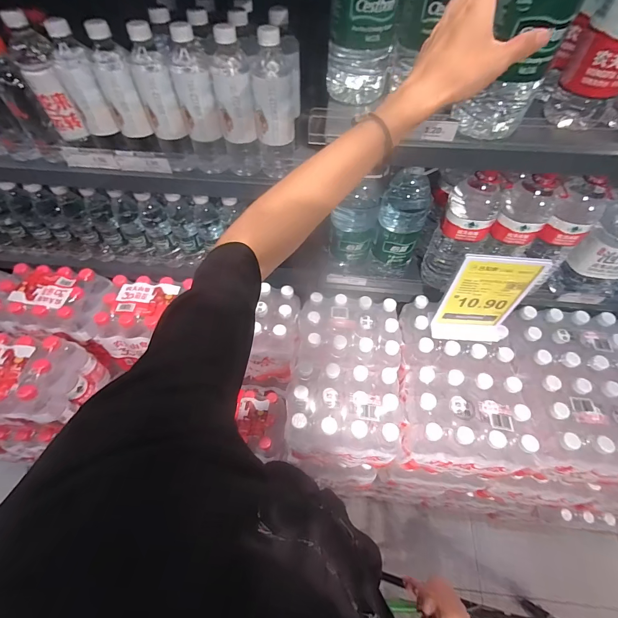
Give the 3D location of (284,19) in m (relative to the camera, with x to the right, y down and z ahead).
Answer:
(-0.038, -0.448, 0.506)

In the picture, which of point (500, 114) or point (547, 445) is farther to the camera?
point (547, 445)

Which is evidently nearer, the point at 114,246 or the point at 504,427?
the point at 504,427

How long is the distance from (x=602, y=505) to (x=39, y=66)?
4.890 feet

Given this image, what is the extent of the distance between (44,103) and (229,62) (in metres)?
0.328

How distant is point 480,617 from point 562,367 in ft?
2.488

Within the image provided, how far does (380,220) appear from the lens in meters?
0.718

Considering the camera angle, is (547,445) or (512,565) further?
(512,565)

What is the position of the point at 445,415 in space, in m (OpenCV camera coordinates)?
(0.276, 0.216, 0.664)

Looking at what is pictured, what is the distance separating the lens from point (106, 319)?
30.68 inches

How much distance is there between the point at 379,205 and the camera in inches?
27.47

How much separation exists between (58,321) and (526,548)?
173.4cm

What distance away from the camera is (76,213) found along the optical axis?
784 mm

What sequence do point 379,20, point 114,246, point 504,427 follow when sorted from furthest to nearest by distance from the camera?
1. point 114,246
2. point 504,427
3. point 379,20

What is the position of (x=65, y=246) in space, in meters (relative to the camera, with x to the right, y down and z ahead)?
(-0.640, -0.164, 0.863)

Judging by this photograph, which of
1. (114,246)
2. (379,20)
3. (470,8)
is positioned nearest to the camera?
(470,8)

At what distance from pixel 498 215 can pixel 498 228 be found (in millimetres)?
26

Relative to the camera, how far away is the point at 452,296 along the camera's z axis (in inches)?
26.74

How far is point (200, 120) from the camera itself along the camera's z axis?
538 millimetres

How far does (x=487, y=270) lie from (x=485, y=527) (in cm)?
122.0

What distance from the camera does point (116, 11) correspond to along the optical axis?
466mm

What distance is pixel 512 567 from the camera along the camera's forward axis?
1234mm

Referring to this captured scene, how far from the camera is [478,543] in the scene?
129.6 cm
